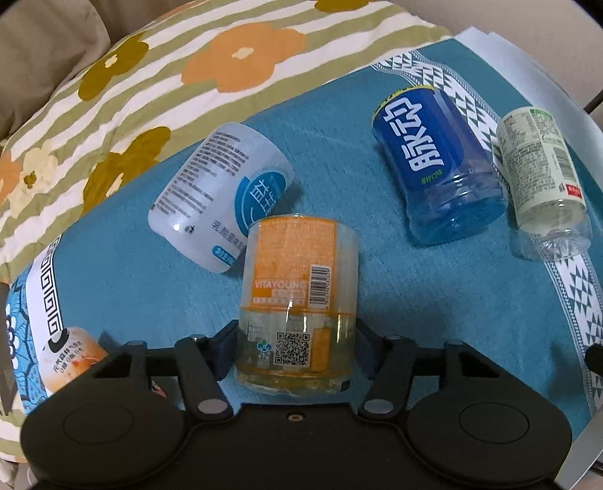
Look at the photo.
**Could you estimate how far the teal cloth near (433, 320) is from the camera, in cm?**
16.2 centimetres

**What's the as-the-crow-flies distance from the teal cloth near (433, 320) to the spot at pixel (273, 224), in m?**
0.118 metres

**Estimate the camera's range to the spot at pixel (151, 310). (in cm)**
18.2 centimetres

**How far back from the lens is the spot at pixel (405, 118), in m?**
0.140 metres

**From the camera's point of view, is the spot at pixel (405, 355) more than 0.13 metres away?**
no

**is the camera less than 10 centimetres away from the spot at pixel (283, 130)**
no

